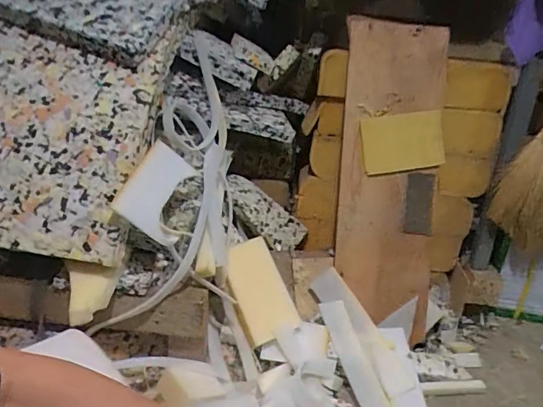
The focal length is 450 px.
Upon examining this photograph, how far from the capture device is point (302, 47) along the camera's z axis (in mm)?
1126

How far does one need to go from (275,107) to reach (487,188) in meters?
0.644

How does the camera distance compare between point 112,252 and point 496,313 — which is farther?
point 496,313

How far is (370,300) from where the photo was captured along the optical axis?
1.274 metres

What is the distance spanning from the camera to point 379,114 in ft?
3.949

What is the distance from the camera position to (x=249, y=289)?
1079mm

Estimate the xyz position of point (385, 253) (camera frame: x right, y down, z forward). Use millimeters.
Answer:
(302, 134, 1204)

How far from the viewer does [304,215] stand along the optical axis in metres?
1.359

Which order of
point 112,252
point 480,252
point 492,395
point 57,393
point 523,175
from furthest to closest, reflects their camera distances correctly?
point 480,252
point 523,175
point 492,395
point 112,252
point 57,393

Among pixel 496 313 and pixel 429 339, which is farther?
pixel 496 313

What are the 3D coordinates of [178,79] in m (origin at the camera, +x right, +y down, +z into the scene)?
(-0.229, -0.307, 1.122)

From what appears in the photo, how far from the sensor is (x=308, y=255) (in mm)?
1257

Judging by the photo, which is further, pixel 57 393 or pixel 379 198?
pixel 379 198

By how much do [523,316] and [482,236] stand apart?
1.029 ft

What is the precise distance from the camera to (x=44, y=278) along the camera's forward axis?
0.942m

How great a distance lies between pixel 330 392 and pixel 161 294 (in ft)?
1.417

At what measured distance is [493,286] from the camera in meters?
1.270

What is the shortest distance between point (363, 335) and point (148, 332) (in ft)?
1.699

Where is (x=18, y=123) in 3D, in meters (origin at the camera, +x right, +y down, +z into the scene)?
(-0.530, -0.167, 0.949)

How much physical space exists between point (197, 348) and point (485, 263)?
879 mm

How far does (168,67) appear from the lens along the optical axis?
39.60 inches

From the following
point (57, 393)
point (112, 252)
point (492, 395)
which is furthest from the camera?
point (492, 395)

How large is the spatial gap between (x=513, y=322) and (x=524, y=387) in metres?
0.286
